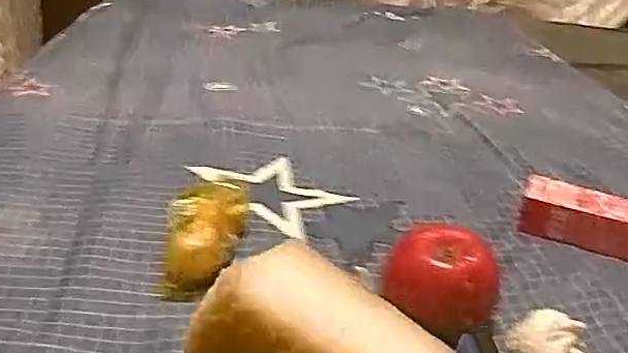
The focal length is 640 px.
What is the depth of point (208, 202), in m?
0.427
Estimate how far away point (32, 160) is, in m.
0.525
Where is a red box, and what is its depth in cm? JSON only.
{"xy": [590, 219], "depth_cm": 50.6}
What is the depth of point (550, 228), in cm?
52.2
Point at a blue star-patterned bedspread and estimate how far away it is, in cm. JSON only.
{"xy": [91, 178], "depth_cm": 51.0}
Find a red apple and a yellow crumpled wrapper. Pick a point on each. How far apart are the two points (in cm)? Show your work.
Red apple: at (440, 276), depth ≈ 37.1 cm
Yellow crumpled wrapper: at (205, 235), depth ≈ 39.7 cm
Offset in the image plane ≈ 14.7 cm
Depth offset = 39.7 − 37.1 = 2.6 cm
Distance = √(offset in the image plane² + depth offset²) = √(14.7² + 2.6²) = 14.9 cm
